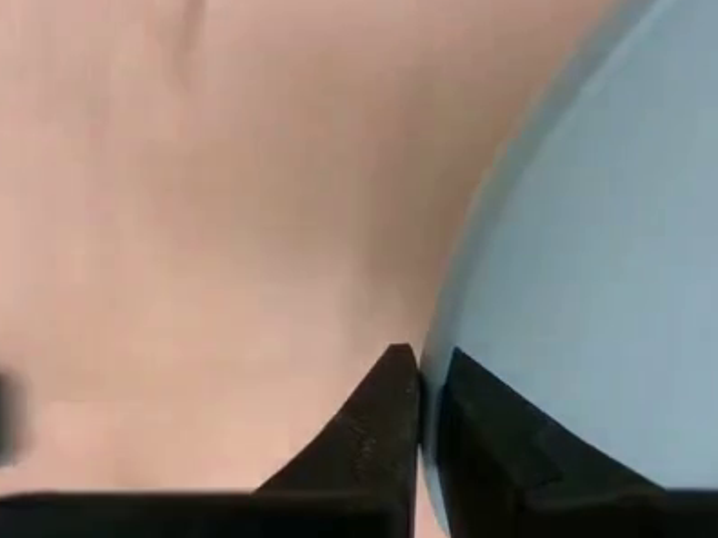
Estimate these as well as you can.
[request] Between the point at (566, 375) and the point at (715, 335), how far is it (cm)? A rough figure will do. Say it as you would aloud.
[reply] four centimetres
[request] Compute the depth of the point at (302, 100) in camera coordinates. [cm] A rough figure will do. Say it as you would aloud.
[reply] thirteen centimetres
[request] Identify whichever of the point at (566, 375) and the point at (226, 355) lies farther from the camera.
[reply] the point at (226, 355)
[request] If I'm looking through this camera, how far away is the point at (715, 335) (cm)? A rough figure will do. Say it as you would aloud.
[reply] fourteen centimetres
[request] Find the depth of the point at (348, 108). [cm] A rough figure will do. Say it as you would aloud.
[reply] thirteen centimetres
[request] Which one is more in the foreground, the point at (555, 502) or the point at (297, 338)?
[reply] the point at (555, 502)
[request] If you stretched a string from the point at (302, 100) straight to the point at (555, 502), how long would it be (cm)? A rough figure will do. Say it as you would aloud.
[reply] ten centimetres
